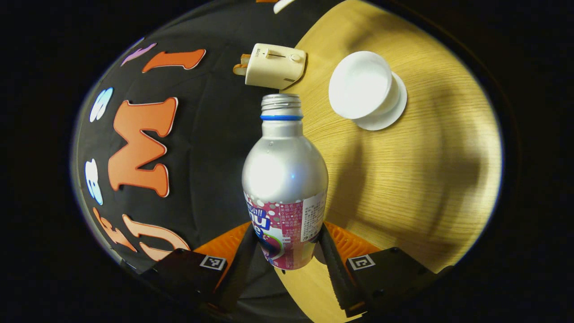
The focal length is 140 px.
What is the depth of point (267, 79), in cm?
45.6
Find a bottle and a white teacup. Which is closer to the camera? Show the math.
Bottle: pixel (284, 177), depth ≈ 8.5 cm
White teacup: pixel (367, 90), depth ≈ 12.7 cm
Comparison: 8.5 < 12.7
Closer: bottle
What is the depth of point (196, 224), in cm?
44.4
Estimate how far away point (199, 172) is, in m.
0.461
